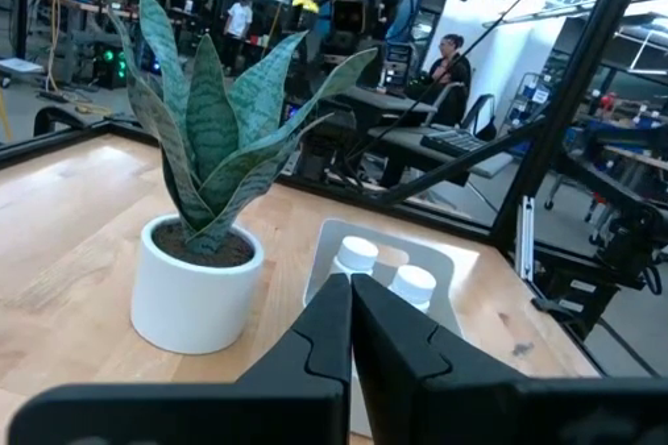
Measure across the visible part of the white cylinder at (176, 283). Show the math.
Real span ~ 8.7 cm
Edges: (136, 276), (252, 297)
Apparent span = sqrt((252 - 136)**2 + (297 - 276)**2) = 118 px
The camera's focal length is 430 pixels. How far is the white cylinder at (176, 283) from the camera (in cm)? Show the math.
Distance = focal length * real span / apparent span = 430 * 8.7 / 118 = 31.7 cm
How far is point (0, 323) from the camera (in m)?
0.29
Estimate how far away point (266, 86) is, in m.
0.32
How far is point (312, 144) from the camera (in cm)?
74.9
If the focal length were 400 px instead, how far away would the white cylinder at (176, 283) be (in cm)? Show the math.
Distance = focal length * real span / apparent span = 400 * 8.7 / 118 = 29.5 cm
